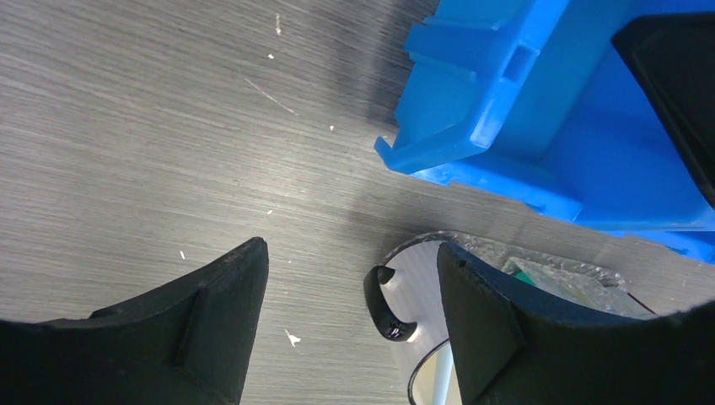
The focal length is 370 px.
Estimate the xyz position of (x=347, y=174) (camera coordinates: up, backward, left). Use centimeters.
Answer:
(2.1, -25.4, 0.7)

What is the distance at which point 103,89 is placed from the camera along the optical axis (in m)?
0.20

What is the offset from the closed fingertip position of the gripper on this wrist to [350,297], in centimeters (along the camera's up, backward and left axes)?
(-6.0, -15.7, 0.3)

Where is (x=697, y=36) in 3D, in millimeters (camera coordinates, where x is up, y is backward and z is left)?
(57, -124, -116)

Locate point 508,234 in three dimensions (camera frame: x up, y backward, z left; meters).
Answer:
(-0.025, -0.310, -0.129)

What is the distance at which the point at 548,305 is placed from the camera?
0.264 feet

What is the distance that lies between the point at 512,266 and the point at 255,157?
0.23 metres

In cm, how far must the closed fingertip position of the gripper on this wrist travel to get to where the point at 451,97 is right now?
7.6

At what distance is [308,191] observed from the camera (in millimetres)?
254

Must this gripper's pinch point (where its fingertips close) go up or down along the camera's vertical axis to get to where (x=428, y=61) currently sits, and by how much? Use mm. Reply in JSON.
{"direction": "up", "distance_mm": 89}

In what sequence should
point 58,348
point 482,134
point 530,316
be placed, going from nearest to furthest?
point 58,348 < point 530,316 < point 482,134

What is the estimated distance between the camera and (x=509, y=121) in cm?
25.6

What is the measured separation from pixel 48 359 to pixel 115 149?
204 millimetres

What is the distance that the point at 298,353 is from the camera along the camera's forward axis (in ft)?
1.07

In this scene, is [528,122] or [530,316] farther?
[528,122]

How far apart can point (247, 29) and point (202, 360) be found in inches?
6.98

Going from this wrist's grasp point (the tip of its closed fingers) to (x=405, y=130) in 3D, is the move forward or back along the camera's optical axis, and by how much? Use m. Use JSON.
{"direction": "forward", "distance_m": 0.050}

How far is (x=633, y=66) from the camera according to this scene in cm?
14.0

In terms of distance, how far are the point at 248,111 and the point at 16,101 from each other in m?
0.12

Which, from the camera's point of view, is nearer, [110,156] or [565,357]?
[565,357]

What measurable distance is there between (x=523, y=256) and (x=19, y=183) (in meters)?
0.37

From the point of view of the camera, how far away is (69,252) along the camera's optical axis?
0.24m

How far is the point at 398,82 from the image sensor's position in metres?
0.23

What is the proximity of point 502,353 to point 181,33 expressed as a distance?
0.695ft

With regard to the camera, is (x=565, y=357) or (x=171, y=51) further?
(x=171, y=51)

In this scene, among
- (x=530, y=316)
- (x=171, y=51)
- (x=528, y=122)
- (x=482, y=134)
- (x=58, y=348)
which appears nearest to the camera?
(x=58, y=348)

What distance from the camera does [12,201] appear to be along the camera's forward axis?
217 mm
